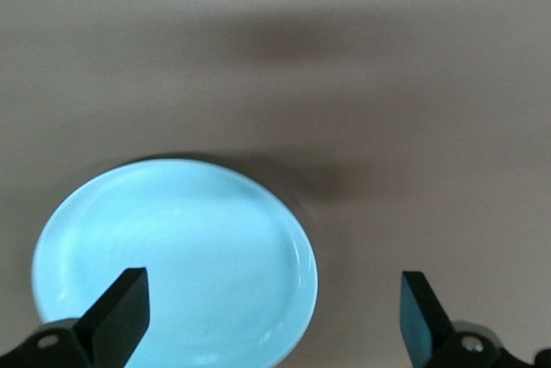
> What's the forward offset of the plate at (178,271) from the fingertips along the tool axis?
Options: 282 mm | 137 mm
137 mm
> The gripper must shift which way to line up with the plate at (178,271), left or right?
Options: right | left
left
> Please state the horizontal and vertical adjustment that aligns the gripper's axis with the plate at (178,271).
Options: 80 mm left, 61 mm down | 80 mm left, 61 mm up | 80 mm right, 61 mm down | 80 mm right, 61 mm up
80 mm left, 61 mm down
